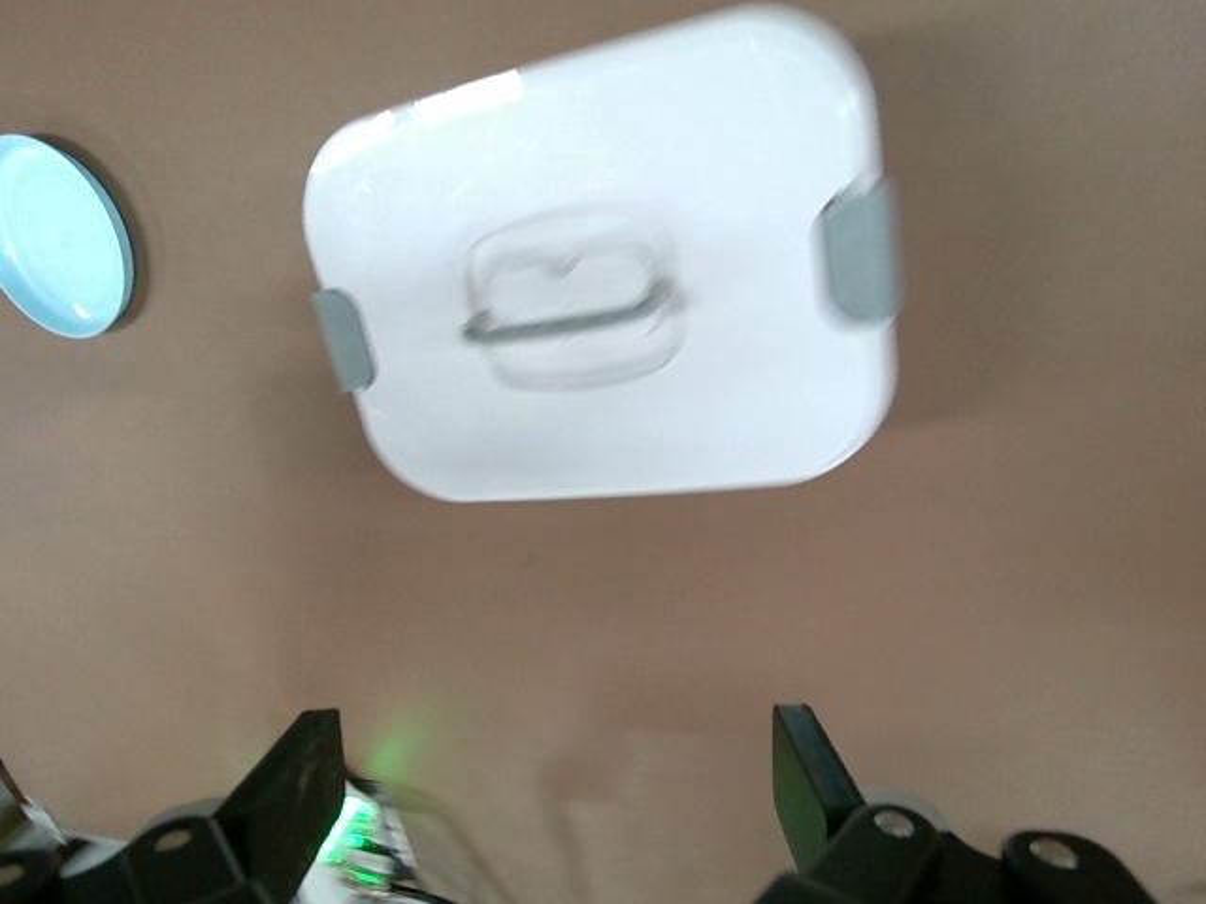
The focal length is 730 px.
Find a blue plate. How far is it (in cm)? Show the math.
Pixel: (65, 236)
Edge pixels: (66, 155), (66, 336)
Size in the image = 336 - 155 = 181 px
Real size ≈ 17.6 cm
Depth = focal length * real size / size in the image = 730 * 17.6 / 181 = 71.0 cm
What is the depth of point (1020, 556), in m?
0.541
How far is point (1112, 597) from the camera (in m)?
0.533
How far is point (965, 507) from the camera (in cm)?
54.1
